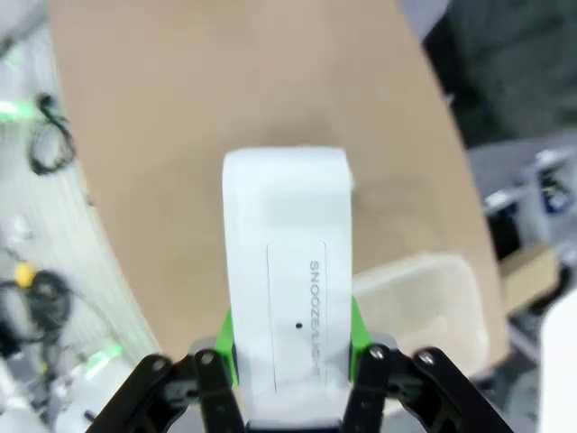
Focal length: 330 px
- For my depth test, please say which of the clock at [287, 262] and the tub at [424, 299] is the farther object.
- Looks like the tub.
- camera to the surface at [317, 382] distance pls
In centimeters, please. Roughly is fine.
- Estimated at 12 cm.
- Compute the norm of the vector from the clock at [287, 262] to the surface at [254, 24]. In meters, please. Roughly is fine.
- The distance is about 0.46 m.
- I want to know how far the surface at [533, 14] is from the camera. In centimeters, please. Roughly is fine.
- It's 31 cm away.
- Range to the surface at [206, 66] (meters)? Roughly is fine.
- It's roughly 0.46 m from the lens.
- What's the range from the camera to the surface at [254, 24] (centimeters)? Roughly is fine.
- Roughly 44 cm from the viewpoint.
